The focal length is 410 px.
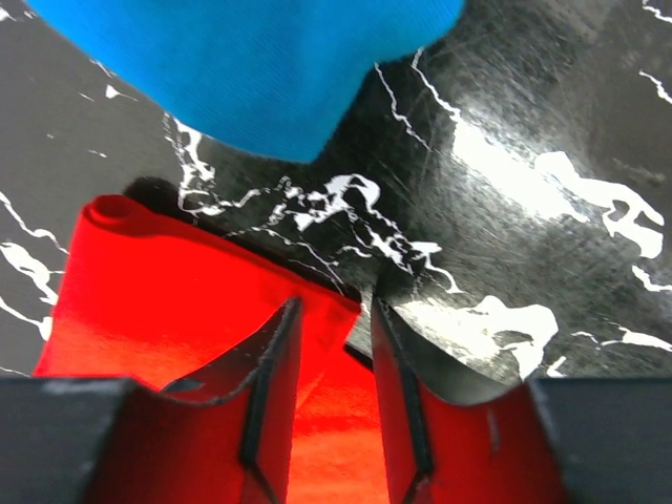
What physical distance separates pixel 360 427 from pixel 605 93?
15.2 cm

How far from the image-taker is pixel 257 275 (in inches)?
5.98

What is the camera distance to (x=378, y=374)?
0.121m

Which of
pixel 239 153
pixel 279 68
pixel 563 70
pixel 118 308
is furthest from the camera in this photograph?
pixel 118 308

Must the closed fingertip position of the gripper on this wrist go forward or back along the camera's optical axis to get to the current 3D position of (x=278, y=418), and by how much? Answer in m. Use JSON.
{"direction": "back", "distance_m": 0.058}

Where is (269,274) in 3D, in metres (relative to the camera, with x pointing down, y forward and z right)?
(0.007, 0.151, -0.026)

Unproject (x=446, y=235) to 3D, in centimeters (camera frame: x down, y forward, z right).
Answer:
(-0.7, 13.9, 3.6)

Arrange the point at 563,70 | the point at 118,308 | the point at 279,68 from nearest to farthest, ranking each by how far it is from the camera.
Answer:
the point at 279,68 < the point at 563,70 < the point at 118,308

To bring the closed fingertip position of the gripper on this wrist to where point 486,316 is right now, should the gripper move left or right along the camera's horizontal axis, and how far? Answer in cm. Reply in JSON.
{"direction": "right", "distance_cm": 5.5}

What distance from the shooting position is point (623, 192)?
0.126 meters

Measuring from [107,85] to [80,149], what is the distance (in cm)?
2.6

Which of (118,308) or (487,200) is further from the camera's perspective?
(118,308)

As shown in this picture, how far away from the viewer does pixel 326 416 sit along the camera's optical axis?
0.588ft

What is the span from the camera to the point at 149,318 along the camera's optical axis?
16.6cm

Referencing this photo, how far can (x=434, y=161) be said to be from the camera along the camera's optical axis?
12.9cm

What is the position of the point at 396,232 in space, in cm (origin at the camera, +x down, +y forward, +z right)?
(-0.8, 14.1, 1.9)

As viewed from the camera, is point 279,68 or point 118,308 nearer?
point 279,68

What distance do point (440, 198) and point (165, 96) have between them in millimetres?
93

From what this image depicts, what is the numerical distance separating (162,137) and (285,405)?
97mm

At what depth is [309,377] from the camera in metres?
0.168

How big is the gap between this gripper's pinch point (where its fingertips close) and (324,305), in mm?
6

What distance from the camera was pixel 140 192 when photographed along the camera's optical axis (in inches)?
5.77

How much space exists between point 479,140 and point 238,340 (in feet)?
0.381

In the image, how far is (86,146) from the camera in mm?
142

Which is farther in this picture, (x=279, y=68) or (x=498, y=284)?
(x=498, y=284)

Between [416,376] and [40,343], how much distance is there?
18.4 centimetres

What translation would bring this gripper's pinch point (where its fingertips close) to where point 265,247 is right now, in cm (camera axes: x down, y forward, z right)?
(-2.3, 0.0, -2.6)
